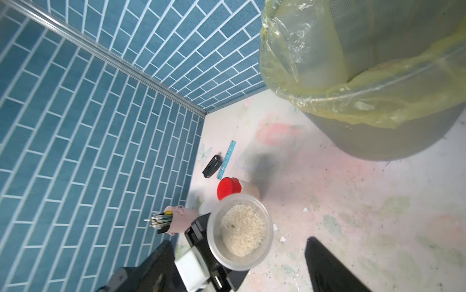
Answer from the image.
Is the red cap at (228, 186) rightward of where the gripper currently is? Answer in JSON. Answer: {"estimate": false}
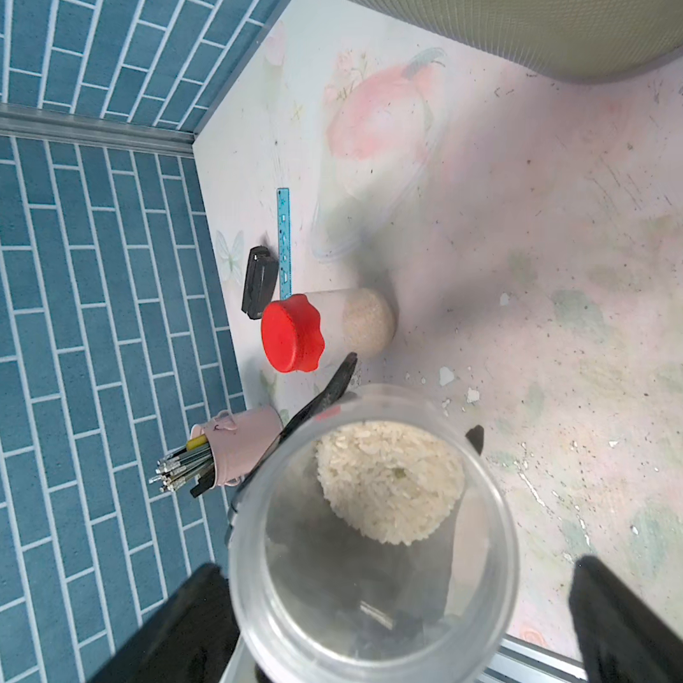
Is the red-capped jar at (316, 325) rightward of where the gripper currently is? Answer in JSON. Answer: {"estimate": false}
